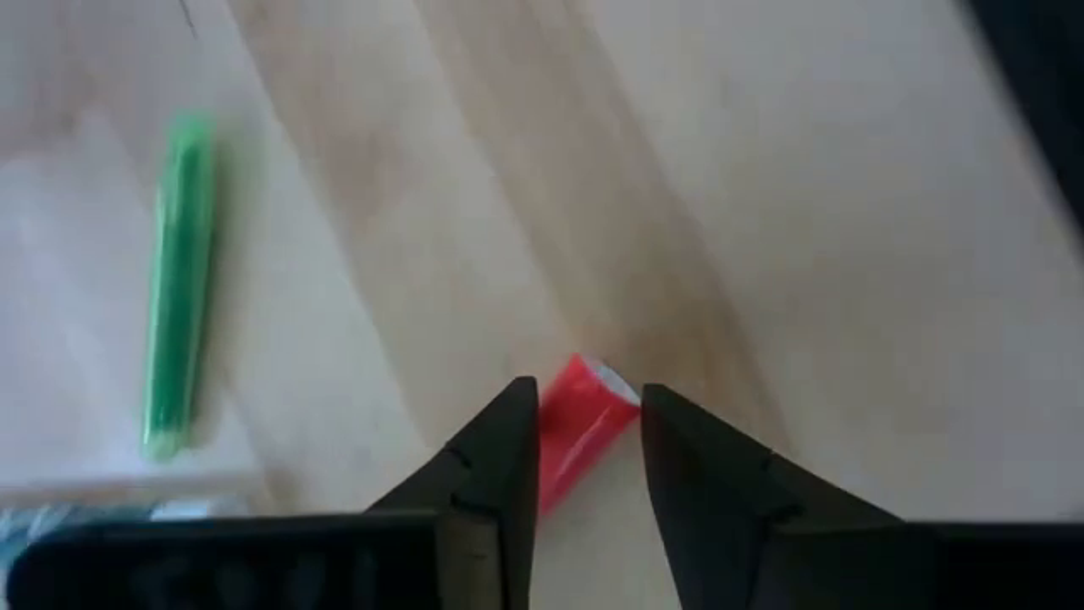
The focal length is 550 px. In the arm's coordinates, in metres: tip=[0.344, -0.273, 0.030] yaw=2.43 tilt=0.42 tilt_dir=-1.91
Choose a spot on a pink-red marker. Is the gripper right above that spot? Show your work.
Pink-red marker: at (573, 431)
Where the gripper would land: (601, 399)
Error right in the image ≈ -0.006 m
Error up in the image ≈ -0.007 m
Image right, in the arm's axes = (cos(yaw), sin(yaw)) = (cos(2.43), sin(2.43)) = (-0.757, 0.653)
Image up, in the arm's axes = (-sin(yaw), cos(yaw)) = (-0.653, -0.757)
Move = error right * image right + error up * image up = -0.006 * (-0.757, 0.653) + (-0.007) * (-0.653, -0.757) = (0.009, 0.001) m
New position = tip + move = (0.344, -0.273) + (0.009, 0.001) = (0.353, -0.272) m
Distance to move = sqrt(0.009^2 + 0.001^2) = 0.009 m
Lined up (within 0.02 m)? 0.009 < 0.02, so yes
